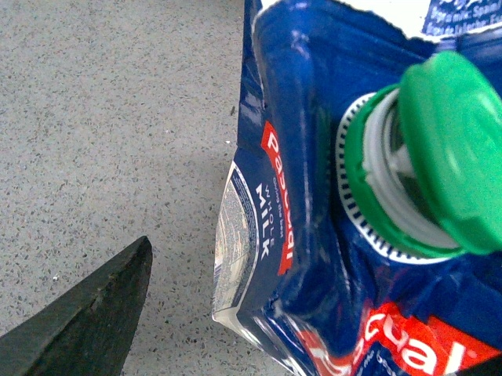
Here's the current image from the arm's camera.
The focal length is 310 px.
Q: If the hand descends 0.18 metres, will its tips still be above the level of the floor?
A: No.
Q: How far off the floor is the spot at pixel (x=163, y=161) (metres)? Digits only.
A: 0.00
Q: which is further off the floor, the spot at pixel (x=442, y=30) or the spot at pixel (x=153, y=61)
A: spot at pixel (x=442, y=30)
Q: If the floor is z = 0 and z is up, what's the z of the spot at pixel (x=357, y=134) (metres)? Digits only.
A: 0.19
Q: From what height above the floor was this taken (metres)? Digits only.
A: 0.23
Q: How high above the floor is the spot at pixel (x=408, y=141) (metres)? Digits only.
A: 0.19
